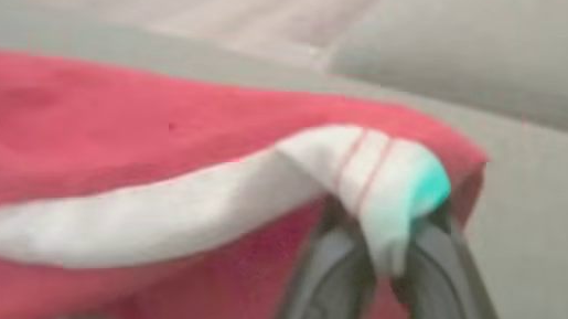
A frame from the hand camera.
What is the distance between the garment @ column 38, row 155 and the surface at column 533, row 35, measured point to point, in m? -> Best guess: 0.488 m.
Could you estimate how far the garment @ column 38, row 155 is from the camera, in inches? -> Roughly 7.7 in.
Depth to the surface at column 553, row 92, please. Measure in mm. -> Roughly 480 mm.
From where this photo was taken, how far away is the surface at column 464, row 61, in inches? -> 20.5 in, roughly.
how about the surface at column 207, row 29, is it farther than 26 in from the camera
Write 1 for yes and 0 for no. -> 1
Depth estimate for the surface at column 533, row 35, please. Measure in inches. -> About 20.7 in.
